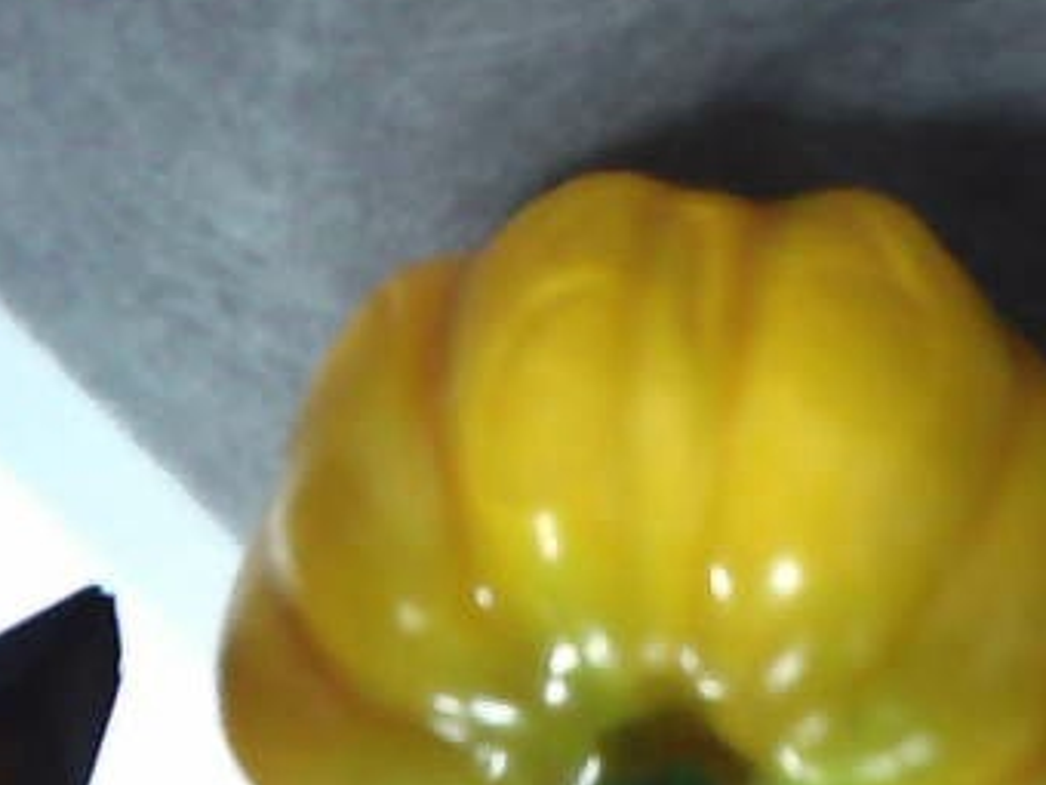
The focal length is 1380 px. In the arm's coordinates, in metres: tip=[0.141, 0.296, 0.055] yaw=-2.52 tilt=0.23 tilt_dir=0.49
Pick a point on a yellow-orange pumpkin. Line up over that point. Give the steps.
Yellow-orange pumpkin: pixel (699, 574)
Spot straight below the gripper: (642, 627)
Offset right in the picture ≈ 0.008 m
Offset up in the picture ≈ 0.018 m
Picture right, in the arm's axes = (cos(yaw), sin(yaw)) = (cos(-2.52), sin(-2.52)) = (-0.813, -0.582)
Picture up, in the arm's axes = (-sin(yaw), cos(yaw)) = (0.582, -0.813)
Move = offset right * picture right + offset up * picture up = 0.008 * (-0.813, -0.582) + 0.018 * (0.582, -0.813) = (0.004, -0.019) m
Goal = tip + move = (0.141, 0.296) + (0.004, -0.019) = (0.145, 0.277) m
Length of the move = sqrt(0.004^2 + (-0.019)^2) = 0.019 m
Lined up to begin with (within 0.02 m)? 0.019 < 0.02, so yes
